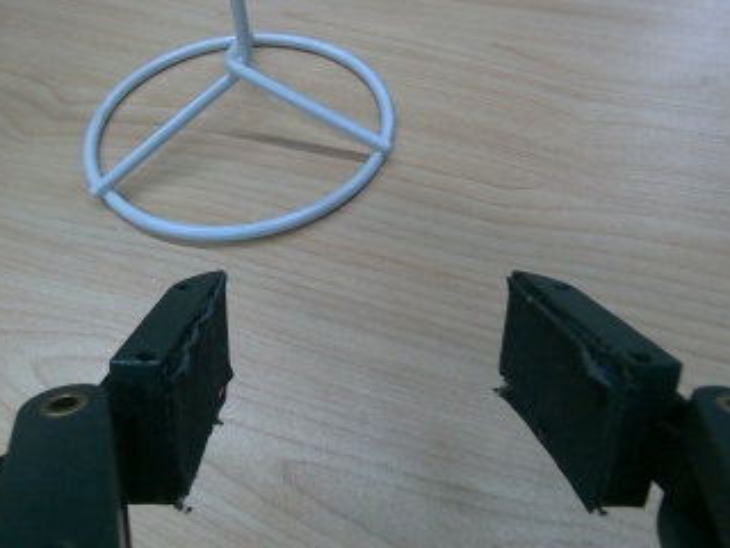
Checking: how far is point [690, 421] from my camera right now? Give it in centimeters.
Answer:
6.6 centimeters
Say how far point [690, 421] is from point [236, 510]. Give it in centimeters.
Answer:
10.8 centimeters
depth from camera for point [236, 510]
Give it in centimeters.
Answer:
13.0 centimeters
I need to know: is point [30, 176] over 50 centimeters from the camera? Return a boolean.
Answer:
false
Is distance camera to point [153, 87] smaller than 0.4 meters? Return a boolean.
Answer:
true
